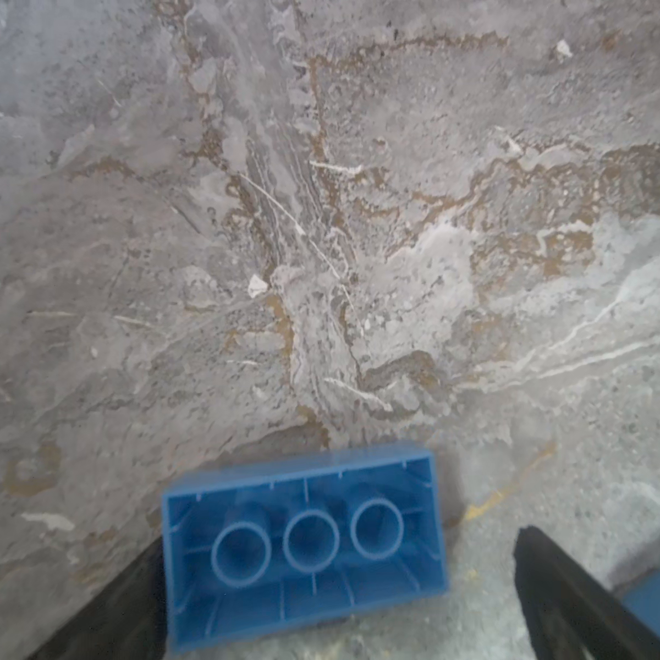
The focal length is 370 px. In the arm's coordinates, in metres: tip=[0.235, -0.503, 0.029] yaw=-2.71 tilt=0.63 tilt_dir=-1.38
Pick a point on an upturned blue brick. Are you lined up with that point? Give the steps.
Upturned blue brick: at (304, 543)
Going straight down, the gripper lands at: (349, 546)
Gap right in the image ≈ -0.012 m
Gap up in the image ≈ 0.003 m
Image right, in the arm's axes = (cos(yaw), sin(yaw)) = (cos(-2.71), sin(-2.71)) = (-0.908, -0.418)
Image up, in the arm's axes = (-sin(yaw), cos(yaw)) = (0.418, -0.908)
Move = gap right × image right + gap up × image up = -0.012 × (-0.908, -0.418) + 0.003 × (0.418, -0.908) = (0.012, 0.002) m
New position = tip + move = (0.235, -0.503) + (0.012, 0.002) = (0.247, -0.501) m
Distance to move = √(0.012² + 0.002²) = 0.012 m
Lined up (within 0.02 m)? 0.012 < 0.02, so yes
